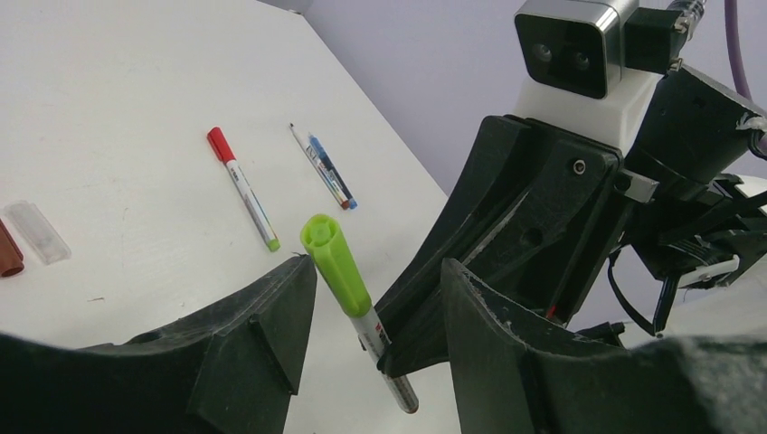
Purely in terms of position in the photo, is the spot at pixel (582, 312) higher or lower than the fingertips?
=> Lower.
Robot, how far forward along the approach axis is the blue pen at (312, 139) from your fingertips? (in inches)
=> Around 12.8 in.
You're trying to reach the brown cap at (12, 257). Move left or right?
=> Left.
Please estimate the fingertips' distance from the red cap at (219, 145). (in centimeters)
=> Around 29.4 cm.
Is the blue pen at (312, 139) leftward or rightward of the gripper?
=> Left.
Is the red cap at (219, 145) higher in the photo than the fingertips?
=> Yes.
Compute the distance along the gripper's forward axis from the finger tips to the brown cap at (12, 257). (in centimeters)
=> Around 3.5 cm.
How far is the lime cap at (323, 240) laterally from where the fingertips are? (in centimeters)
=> 1.5 cm left.
